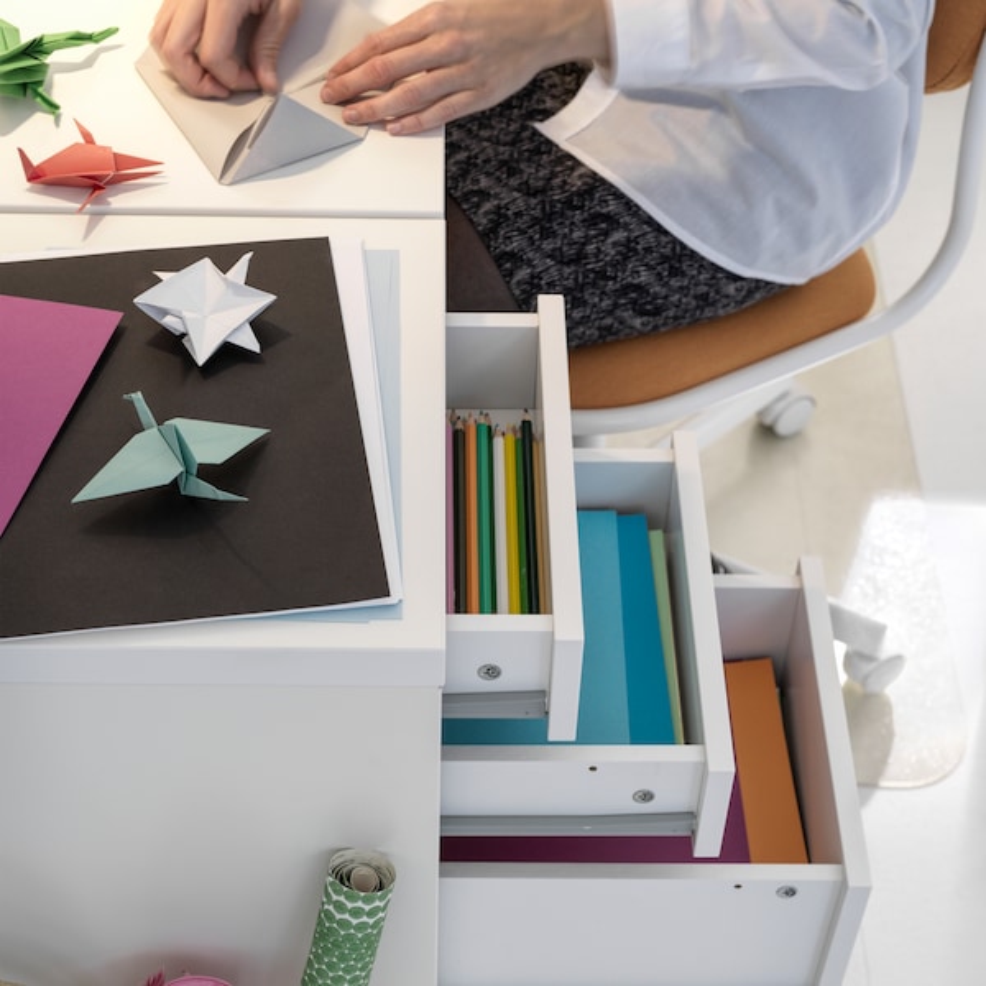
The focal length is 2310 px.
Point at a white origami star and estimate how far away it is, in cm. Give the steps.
Pixel: (207, 306)
Edge pixels: (133, 299), (262, 311)
Size in pixels = sqrt((262 - 133)^2 + (311 - 299)^2) = 130 px
Physical size: about 10.1 cm
Depth = focal length * physical size / size in pixels = 2310 * 10.1 / 130 = 179.5 cm
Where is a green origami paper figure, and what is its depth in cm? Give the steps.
Pixel: (170, 456)
Edge pixels: (73, 498), (268, 429)
Size in pixels = sqrt((268 - 73)^2 + (498 - 429)^2) = 207 px
Physical size: about 15.3 cm
Depth = focal length * physical size / size in pixels = 2310 * 15.3 / 207 = 170.7 cm
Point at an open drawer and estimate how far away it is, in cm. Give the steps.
Pixel: (549, 635)
Edge pixels: (516, 316), (526, 714)
Size in pixels = sqrt((526 - 516)^2 + (714 - 316)^2) = 398 px
Physical size: about 32.0 cm
Depth = focal length * physical size / size in pixels = 2310 * 32.0 / 398 = 185.7 cm
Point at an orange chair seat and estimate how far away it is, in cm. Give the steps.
Pixel: (720, 339)
Edge pixels: (572, 391), (875, 286)
Size in pixels = sqrt((875 - 572)^2 + (391 - 286)^2) = 321 px
Physical size: about 32.2 cm
Depth = focal length * physical size / size in pixels = 2310 * 32.2 / 321 = 231.7 cm
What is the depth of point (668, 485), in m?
2.167
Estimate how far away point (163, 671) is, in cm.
166.9
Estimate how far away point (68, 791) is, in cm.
175.8
